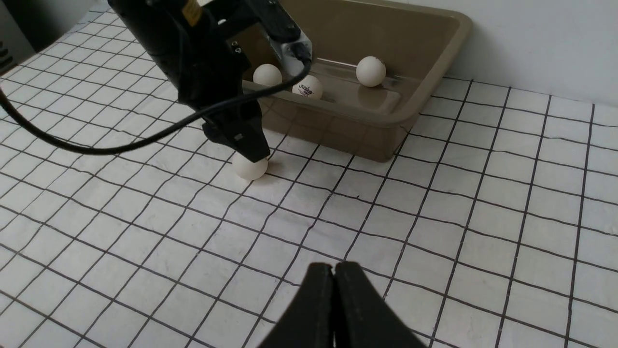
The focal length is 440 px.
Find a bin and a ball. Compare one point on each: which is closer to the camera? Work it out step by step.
Bin: pixel (359, 121), depth ≈ 44.1 cm
Ball: pixel (370, 68), depth ≈ 59.5 cm
Compare the depths: 44.1 < 59.5
Closer: bin
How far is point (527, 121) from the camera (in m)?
0.53
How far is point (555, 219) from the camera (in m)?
0.43
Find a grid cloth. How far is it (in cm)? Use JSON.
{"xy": [160, 250], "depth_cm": 46.9}
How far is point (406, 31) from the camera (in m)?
0.58
